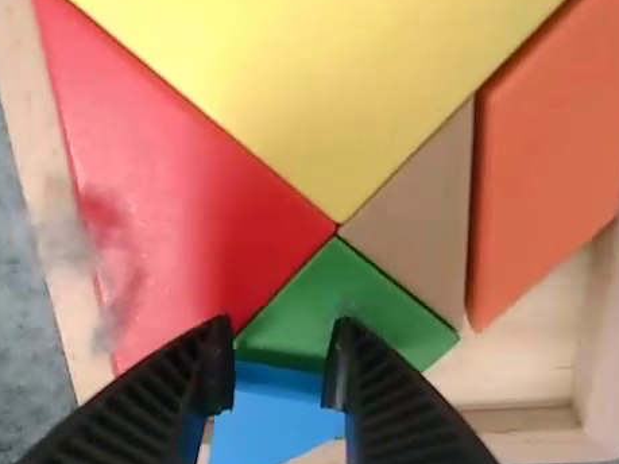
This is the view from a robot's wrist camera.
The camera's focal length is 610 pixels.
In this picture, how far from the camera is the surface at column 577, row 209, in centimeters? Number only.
11.5
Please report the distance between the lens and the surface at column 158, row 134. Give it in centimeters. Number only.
10.8
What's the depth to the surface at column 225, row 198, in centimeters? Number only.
11.3
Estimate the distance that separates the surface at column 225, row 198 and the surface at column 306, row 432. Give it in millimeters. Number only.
52
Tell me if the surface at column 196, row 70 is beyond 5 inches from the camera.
no
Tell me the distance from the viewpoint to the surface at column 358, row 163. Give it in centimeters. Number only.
11.1
